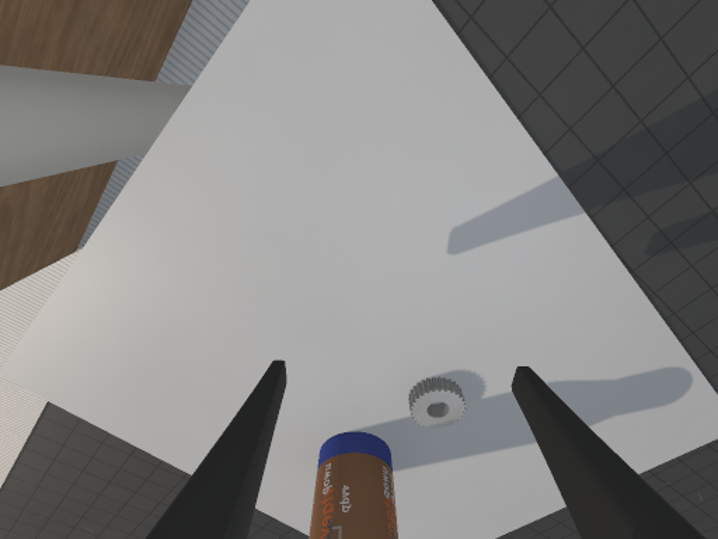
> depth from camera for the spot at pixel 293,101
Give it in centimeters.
13.3 centimeters
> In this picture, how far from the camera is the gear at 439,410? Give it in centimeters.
20.2 centimeters
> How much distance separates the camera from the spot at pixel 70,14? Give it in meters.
0.450 meters
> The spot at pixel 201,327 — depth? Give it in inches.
7.2 inches
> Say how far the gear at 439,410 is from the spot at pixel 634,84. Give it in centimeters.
18.3 centimeters
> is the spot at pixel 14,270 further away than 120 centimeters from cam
No
